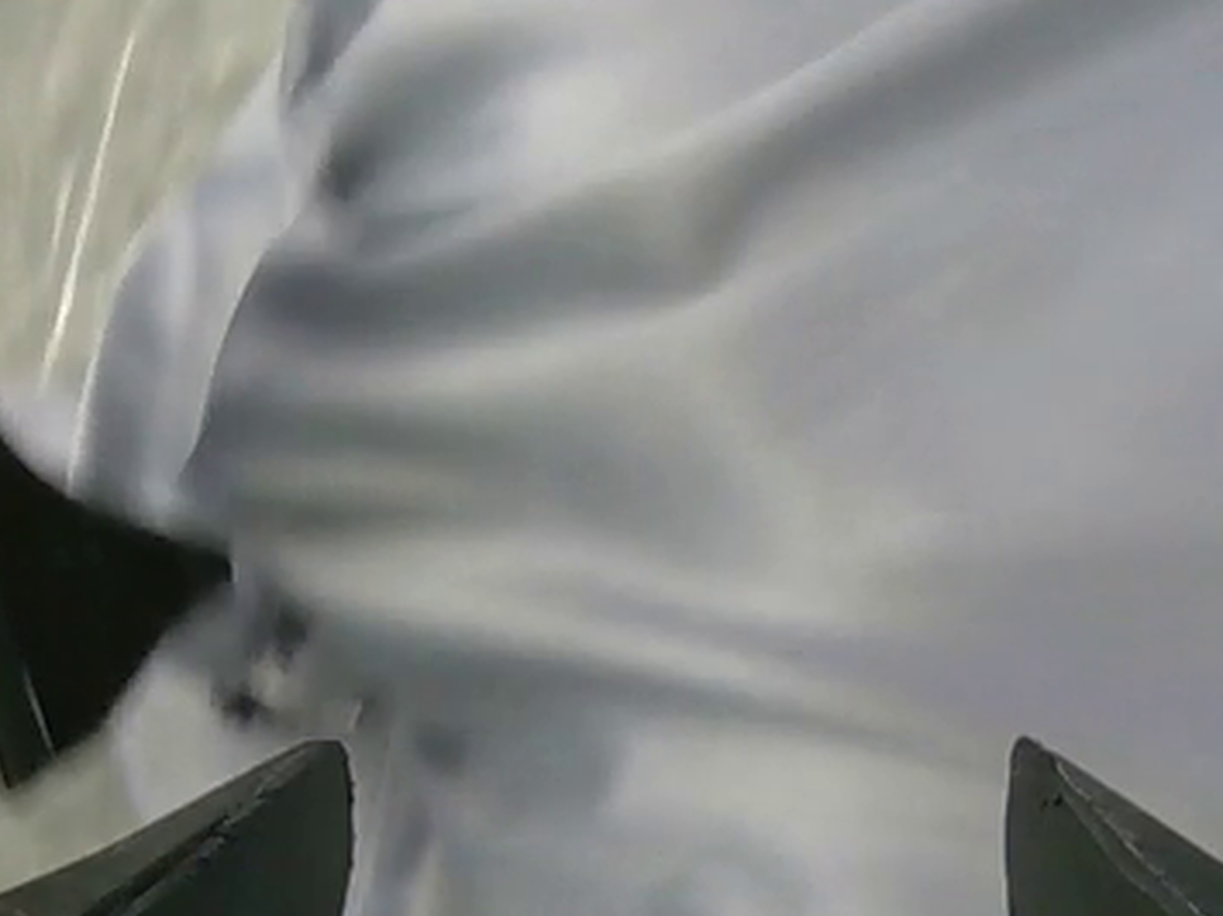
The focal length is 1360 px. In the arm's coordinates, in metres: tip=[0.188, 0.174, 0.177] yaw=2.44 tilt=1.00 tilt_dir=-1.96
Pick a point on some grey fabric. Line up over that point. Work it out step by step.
Grey fabric: pixel (818, 297)
Spot straight below the gripper: (891, 754)
Gap right in the picture ≈ -0.011 m
Gap up in the picture ≈ 0.073 m
Picture right, in the arm's axes = (cos(yaw), sin(yaw)) = (cos(2.44), sin(2.44)) = (-0.764, 0.645)
Picture up, in the arm's axes = (-sin(yaw), cos(yaw)) = (-0.645, -0.764)
Move = gap right × picture right + gap up × picture up = -0.011 × (-0.764, 0.645) + 0.073 × (-0.645, -0.764) = (-0.039, -0.063) m
Target = tip + move = (0.188, 0.174) + (-0.039, -0.063) = (0.149, 0.111) m
Distance to move = √((-0.039)² + (-0.063)²) = 0.074 m
Lined up to begin with (within 0.02 m)? 0.074 ≥ 0.02, so no
